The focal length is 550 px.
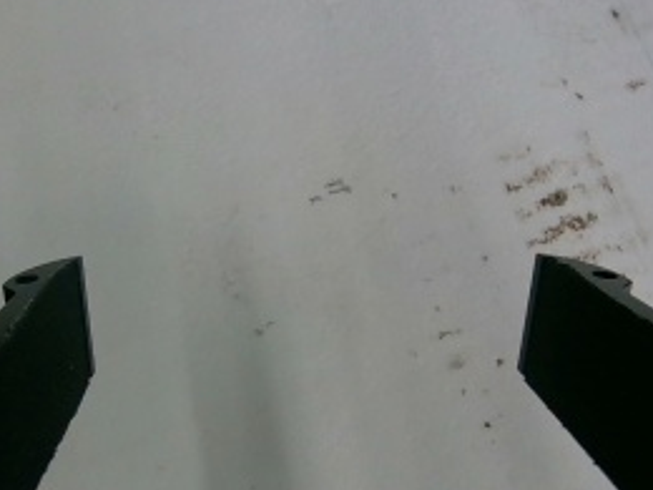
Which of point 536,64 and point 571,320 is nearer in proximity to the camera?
point 571,320

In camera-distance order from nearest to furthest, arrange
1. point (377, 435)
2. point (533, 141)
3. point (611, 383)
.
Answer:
point (611, 383) → point (377, 435) → point (533, 141)

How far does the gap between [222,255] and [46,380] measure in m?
0.117

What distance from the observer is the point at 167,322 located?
0.187 m

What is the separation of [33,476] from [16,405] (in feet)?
0.039

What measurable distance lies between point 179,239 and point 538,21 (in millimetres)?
168

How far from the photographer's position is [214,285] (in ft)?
0.630

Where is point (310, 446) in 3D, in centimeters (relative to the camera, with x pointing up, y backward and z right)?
(-6.7, -18.3, -0.6)

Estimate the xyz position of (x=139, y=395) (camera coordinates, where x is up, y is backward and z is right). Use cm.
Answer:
(-5.2, -18.0, -6.4)

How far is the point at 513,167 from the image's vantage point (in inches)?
8.53

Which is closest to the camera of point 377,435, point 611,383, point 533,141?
point 611,383

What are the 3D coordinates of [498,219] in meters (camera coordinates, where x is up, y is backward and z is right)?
(0.009, -0.211, 0.062)

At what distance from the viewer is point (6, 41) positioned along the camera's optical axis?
204mm

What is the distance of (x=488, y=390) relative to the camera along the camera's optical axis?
0.196 metres

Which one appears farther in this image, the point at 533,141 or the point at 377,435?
the point at 533,141

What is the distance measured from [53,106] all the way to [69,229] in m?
0.051

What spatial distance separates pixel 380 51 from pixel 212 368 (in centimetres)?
13.9

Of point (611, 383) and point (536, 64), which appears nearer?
point (611, 383)

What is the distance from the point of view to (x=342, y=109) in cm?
21.4

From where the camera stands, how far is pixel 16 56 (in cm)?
20.3

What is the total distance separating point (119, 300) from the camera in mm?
186

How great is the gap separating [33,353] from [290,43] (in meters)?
0.175

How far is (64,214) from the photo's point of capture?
0.625 feet
